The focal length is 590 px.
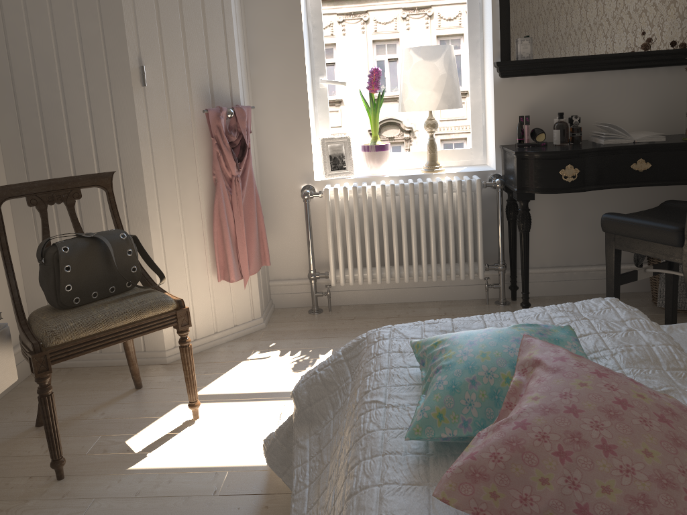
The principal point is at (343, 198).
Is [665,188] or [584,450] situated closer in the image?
[584,450]

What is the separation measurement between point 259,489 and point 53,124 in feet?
5.61

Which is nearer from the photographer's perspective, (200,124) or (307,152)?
(200,124)

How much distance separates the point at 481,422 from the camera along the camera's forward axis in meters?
1.01

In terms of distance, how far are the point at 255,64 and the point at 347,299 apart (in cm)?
135

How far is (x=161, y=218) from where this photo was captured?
8.51 feet

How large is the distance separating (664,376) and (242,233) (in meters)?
1.99

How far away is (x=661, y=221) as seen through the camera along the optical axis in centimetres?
218

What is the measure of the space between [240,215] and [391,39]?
1.29m

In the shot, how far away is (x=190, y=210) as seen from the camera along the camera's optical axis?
2.68 m

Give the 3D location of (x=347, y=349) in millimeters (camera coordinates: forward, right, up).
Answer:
(1618, 12, -413)

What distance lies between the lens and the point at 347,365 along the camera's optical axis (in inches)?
62.5

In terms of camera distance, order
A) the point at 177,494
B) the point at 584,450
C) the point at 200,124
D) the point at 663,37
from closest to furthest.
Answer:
the point at 584,450 < the point at 177,494 < the point at 200,124 < the point at 663,37

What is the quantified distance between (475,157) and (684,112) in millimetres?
1031

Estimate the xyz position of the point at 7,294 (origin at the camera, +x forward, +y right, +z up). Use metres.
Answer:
(2.52, -1.43, -0.41)

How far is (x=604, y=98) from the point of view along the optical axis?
2.99 m

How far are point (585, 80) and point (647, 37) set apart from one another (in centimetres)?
35

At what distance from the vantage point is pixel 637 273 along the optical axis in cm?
248

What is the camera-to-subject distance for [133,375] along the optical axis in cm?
238

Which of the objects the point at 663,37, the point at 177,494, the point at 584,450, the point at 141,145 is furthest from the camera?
the point at 663,37

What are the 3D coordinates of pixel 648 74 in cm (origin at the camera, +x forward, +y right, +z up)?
(295, 152, 62)

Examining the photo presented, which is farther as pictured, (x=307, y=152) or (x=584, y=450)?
(x=307, y=152)

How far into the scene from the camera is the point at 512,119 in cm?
303
